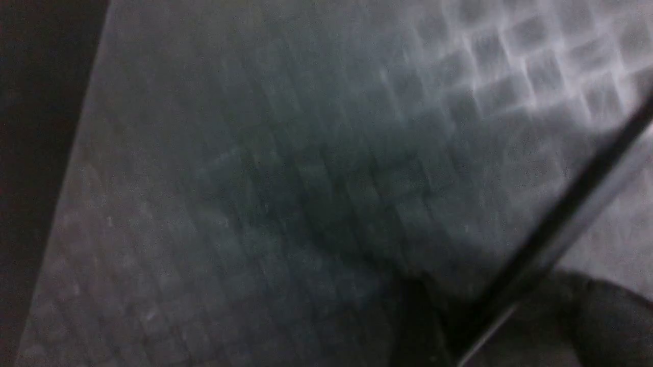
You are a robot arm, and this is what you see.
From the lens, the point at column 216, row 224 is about 13.7cm away.
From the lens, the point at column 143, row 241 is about 14.2cm away.
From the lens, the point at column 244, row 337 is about 14.1cm away.
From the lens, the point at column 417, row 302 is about 9.9cm away.
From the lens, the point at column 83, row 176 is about 14.2cm away.
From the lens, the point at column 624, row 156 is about 11.7cm away.
